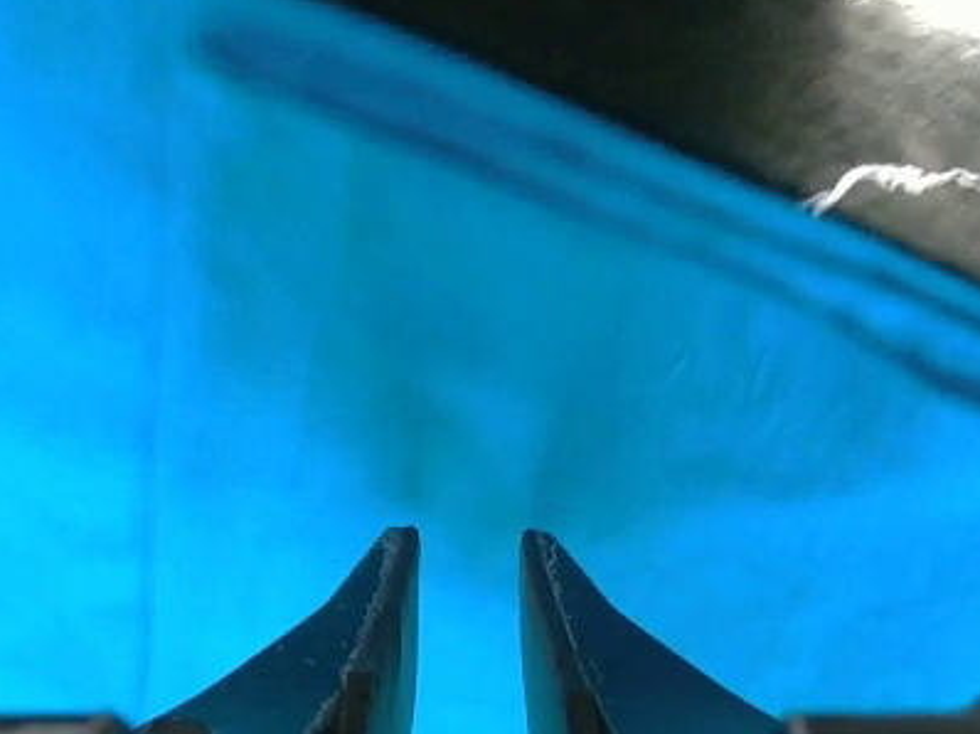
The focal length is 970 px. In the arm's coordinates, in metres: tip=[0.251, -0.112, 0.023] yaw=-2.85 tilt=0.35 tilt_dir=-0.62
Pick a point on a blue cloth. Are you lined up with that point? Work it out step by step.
Blue cloth: at (119, 277)
Where the gripper would land: (489, 489)
Error right in the image ≈ -0.058 m
Error up in the image ≈ 0.035 m
Image right, in the arm's axes = (cos(yaw), sin(yaw)) = (cos(-2.85), sin(-2.85)) = (-0.958, -0.287)
Image up, in the arm's axes = (-sin(yaw), cos(yaw)) = (0.287, -0.958)
Move = error right × image right + error up × image up = -0.058 × (-0.958, -0.287) + 0.035 × (0.287, -0.958) = (0.066, -0.017) m
New position = tip + move = (0.251, -0.112) + (0.066, -0.017) = (0.317, -0.129) m
Distance to move = √(0.066² + (-0.017)²) = 0.068 m
Lined up (within 0.02 m)? 0.068 ≥ 0.02, so no
